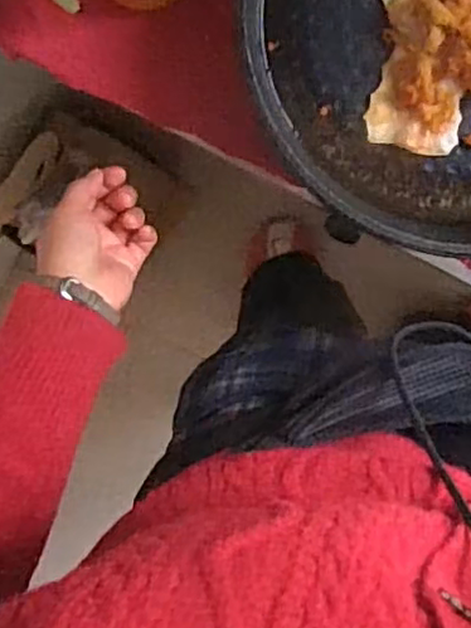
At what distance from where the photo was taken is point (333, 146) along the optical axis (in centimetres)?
52.3

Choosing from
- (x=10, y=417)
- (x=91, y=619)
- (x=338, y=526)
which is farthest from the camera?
(x=10, y=417)

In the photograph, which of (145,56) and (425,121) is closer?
(425,121)

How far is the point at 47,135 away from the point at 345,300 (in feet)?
1.79

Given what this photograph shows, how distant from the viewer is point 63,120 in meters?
1.05

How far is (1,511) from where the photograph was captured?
0.45m

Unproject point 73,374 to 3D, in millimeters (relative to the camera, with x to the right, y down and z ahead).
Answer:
(-102, 36, 482)

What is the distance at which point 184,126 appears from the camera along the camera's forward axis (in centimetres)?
63.0

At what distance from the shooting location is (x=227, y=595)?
262 mm

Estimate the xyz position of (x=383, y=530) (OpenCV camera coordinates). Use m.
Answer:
(0.062, 0.089, 0.323)

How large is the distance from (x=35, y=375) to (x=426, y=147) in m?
0.30

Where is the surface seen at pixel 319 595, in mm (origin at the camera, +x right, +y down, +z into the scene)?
(29, 96, 271)

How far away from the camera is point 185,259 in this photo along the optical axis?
1.28 m

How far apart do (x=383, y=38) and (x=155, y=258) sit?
81.7 cm

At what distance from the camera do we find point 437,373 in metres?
0.47

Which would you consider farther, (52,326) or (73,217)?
(73,217)

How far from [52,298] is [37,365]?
43 millimetres

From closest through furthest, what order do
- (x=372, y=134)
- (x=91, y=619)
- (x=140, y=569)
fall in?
(x=91, y=619) < (x=140, y=569) < (x=372, y=134)

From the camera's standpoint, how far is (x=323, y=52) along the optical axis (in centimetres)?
51.0

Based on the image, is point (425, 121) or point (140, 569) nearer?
point (140, 569)

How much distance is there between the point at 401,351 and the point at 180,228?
2.645 ft

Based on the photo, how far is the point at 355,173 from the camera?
1.727ft

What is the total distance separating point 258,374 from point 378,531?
248 mm
